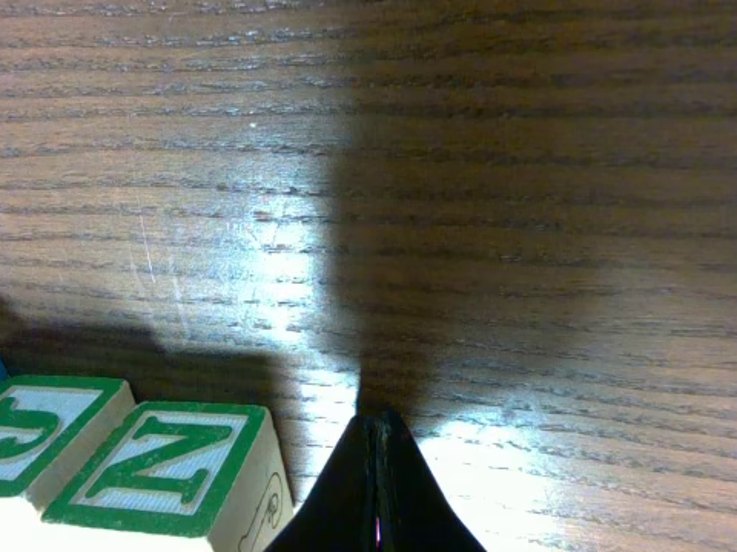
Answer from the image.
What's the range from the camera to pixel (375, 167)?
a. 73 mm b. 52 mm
a
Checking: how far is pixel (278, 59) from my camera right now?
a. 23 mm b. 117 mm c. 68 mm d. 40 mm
c
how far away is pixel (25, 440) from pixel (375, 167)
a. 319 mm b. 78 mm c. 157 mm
b
